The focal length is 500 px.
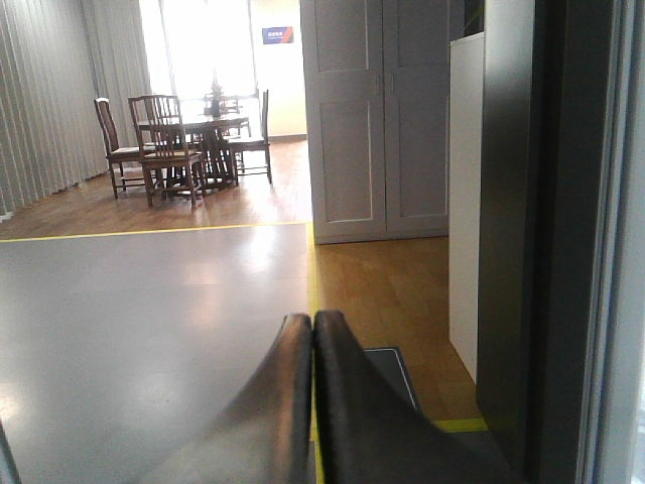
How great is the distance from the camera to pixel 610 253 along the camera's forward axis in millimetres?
459

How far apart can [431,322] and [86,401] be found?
1.440 meters

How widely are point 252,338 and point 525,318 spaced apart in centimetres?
178.5

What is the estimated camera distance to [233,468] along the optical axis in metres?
0.060

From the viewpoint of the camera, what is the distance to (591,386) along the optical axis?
1.616 feet

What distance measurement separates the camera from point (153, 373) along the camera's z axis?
1999 millimetres

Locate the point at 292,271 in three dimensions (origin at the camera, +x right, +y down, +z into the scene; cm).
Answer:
(-10.2, 30.4, 293.3)

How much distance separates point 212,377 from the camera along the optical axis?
6.328 ft

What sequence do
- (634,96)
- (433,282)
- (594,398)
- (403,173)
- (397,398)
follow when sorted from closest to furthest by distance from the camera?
(397,398) → (634,96) → (594,398) → (433,282) → (403,173)

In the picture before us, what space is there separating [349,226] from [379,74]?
1.032 m

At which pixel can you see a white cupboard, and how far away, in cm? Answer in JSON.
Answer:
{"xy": [378, 111], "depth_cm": 324.6}

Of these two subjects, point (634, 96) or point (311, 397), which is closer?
point (311, 397)

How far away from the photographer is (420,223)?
3443 millimetres

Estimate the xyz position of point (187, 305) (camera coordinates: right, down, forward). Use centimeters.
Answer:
(-63.8, 44.4, 261.2)

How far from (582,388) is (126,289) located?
9.015ft

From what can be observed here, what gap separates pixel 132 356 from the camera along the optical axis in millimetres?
2143

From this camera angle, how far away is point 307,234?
359.1 centimetres

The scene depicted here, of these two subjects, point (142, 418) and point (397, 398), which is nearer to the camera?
point (397, 398)
